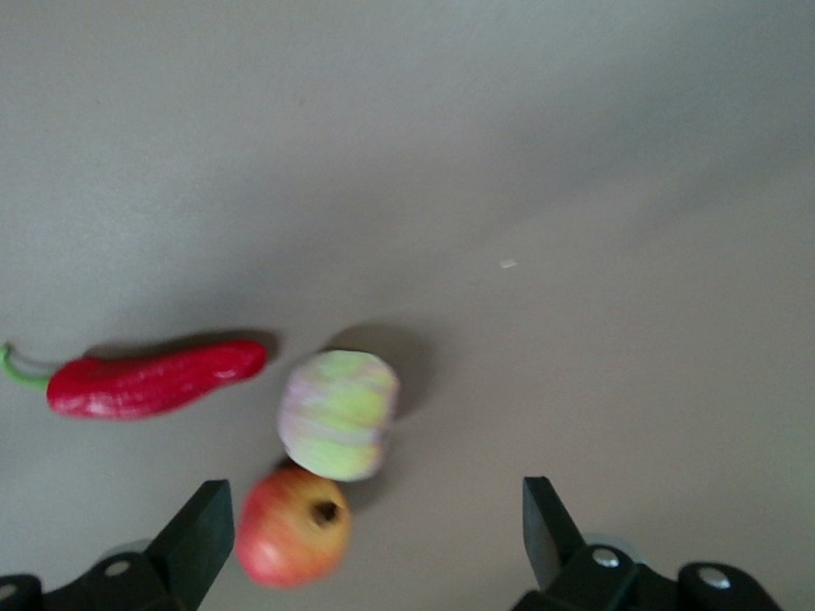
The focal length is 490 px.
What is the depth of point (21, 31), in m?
0.247
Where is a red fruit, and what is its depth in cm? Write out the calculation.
Pixel: (293, 535)
Opposite edges: (243, 513), (345, 547)
Apparent size = sqrt((345 - 243)**2 + (547 - 513)**2) = 108 px
Actual size ~ 7.4 cm
Depth = focal length * actual size / apparent size = 490 * 7.4 / 108 = 33.6 cm
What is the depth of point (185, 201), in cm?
28.4
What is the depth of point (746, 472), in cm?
38.0
